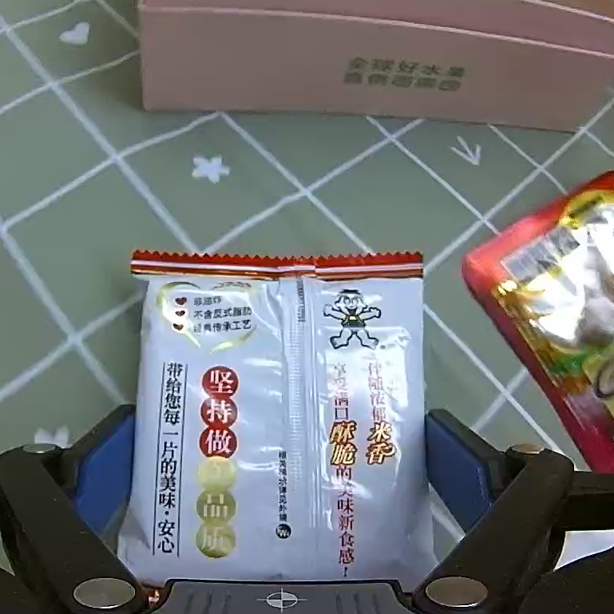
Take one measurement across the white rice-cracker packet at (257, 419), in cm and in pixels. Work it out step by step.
True size ≈ 7.0 cm
Endpoints: (137, 418), (422, 421)
Size in pixels = √((422 - 137)² + (421 - 418)²) = 285 px
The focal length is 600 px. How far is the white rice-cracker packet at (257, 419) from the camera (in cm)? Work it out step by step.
Depth = focal length × true size / size in pixels = 600 × 7.0 / 285 = 14.7 cm
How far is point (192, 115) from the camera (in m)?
0.22
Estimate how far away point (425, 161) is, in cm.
22.9
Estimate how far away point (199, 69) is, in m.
0.20
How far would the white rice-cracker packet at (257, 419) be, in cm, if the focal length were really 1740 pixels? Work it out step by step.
Depth = focal length × true size / size in pixels = 1740 × 7.0 / 285 = 42.7 cm
